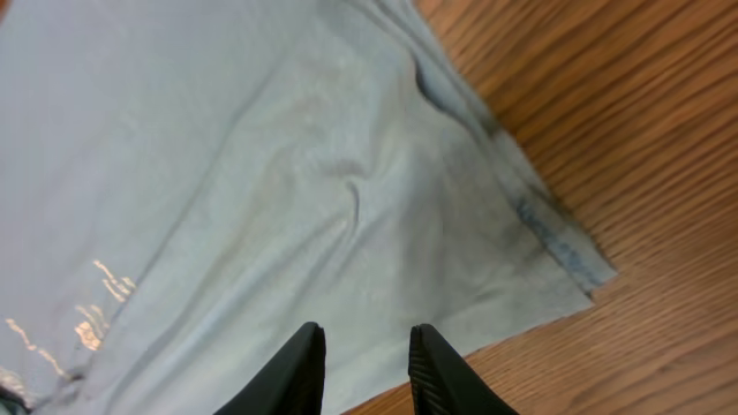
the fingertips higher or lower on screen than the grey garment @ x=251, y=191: lower
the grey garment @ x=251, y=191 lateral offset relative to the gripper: 7 cm to the left
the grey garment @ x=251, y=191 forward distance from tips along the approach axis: 13 cm
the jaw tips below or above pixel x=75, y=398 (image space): above
